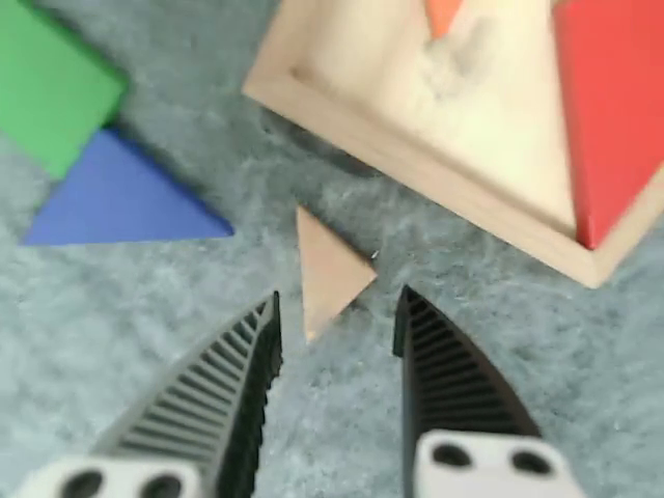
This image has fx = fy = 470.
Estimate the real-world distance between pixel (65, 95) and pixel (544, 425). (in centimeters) 19.6 cm
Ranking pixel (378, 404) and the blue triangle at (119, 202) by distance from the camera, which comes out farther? Pixel (378, 404)
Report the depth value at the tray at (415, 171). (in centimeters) 13.7 cm
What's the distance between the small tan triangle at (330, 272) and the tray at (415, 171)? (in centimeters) 4.1 cm
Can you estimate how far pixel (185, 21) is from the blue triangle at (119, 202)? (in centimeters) 5.6 cm
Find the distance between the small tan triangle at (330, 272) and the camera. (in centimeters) 15.0 cm
